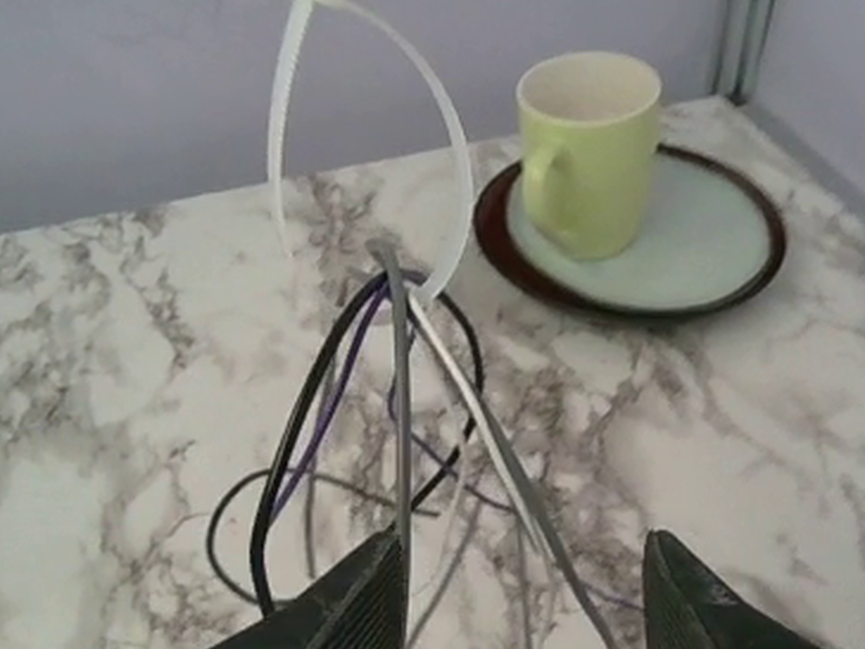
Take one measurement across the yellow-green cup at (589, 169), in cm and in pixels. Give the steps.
Real size ≈ 12.2 cm
Edge pixels: (589, 53), (589, 257)
Apparent size = 257 − 53 = 204 px
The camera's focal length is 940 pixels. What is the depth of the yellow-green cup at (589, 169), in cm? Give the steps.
Distance from the camera = focal length × real size ÷ apparent size = 940 × 12.2 ÷ 204 = 56.2 cm
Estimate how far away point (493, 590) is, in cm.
44.6
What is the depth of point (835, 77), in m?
0.731
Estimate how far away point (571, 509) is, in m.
0.481
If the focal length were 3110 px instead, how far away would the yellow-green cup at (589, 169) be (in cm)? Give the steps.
Distance from the camera = focal length × real size ÷ apparent size = 3110 × 12.2 ÷ 204 = 186.0 cm
